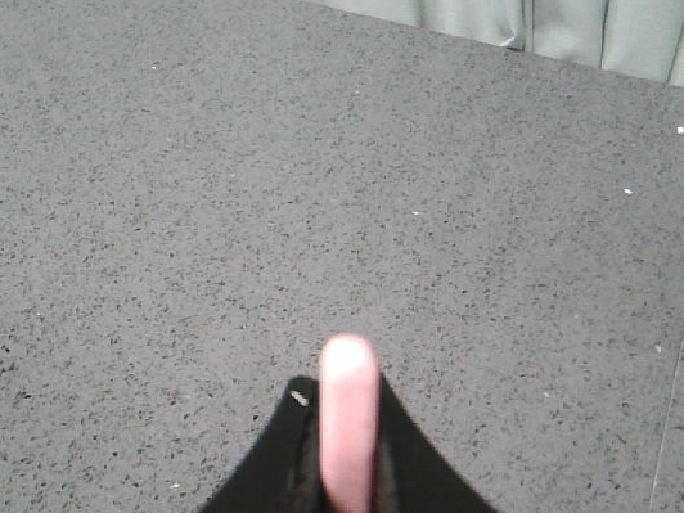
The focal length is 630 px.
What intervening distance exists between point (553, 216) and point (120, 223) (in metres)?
0.267

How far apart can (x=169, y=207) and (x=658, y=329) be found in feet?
0.951

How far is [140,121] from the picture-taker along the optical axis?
0.458 metres

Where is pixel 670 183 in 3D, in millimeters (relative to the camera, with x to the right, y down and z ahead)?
(206, -46, 406)

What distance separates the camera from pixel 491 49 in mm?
506

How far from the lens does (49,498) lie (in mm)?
283

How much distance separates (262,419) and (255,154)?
7.69 inches

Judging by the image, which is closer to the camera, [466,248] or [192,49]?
[466,248]

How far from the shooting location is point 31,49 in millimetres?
521

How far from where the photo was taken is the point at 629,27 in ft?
1.490

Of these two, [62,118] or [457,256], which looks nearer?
[457,256]

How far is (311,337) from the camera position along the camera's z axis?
336mm

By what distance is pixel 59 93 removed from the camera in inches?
18.92

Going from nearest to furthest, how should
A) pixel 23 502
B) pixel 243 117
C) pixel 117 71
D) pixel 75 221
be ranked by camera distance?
pixel 23 502 < pixel 75 221 < pixel 243 117 < pixel 117 71

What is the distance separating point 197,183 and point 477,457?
0.796 ft

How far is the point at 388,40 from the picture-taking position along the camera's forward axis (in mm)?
520

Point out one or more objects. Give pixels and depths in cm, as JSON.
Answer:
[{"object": "pale pink chopstick", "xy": [349, 432], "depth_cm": 8.7}]

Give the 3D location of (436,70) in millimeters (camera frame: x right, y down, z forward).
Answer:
(73, -144, 491)
